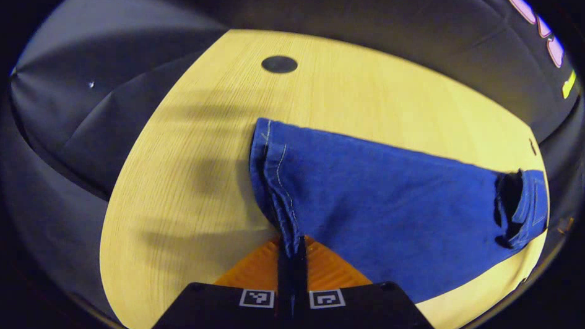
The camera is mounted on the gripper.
The depth at the spot at pixel (354,141) is 182 millimetres.
The spot at pixel (320,251) lies at roughly 110 millimetres from the camera.
Measured point to point, the spot at pixel (320,251) and the spot at pixel (381,67) are 295 millimetres apart.
Comparing how far the spot at pixel (242,97) and the spot at pixel (304,163) are from the camera, the nearer is the spot at pixel (304,163).
Depth comparison of the spot at pixel (214,194) and the spot at pixel (341,271): the farther is the spot at pixel (214,194).
